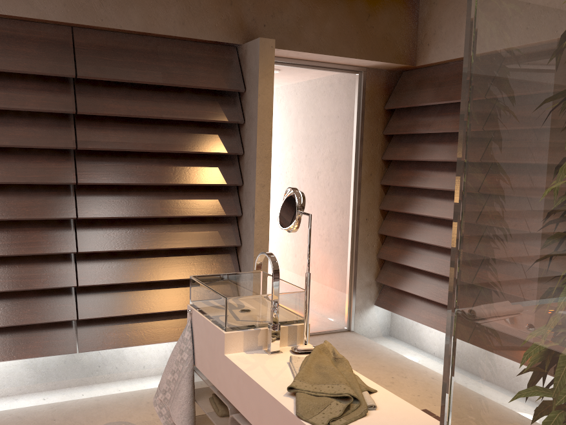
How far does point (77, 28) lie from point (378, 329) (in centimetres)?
305

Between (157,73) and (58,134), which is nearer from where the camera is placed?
(58,134)

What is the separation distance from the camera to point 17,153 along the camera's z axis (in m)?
3.00

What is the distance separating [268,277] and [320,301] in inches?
74.9

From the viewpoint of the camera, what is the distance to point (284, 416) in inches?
63.8

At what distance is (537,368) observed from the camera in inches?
34.5

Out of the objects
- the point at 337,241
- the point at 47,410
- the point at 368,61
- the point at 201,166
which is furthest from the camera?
the point at 337,241

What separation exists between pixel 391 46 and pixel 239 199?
1.55m

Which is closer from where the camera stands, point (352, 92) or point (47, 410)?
point (47, 410)

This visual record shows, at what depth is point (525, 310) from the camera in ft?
2.93

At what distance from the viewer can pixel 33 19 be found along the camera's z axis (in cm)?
300

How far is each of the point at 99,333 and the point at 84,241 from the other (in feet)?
1.80

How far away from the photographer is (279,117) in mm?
4001

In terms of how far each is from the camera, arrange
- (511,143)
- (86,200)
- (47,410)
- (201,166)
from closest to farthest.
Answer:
(511,143) < (47,410) < (86,200) < (201,166)

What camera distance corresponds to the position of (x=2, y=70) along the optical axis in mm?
2869

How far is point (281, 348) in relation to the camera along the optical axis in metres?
2.12

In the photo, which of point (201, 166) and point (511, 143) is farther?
point (201, 166)

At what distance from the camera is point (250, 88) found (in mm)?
3424

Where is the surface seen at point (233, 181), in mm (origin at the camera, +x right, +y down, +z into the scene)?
(-302, -192, 3509)

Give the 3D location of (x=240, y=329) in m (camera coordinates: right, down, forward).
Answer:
(-0.15, 0.42, 2.06)

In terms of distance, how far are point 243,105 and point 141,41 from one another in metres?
0.70

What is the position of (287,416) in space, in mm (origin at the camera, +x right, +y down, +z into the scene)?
(13, 576, 1607)

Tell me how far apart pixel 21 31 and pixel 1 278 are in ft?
4.29
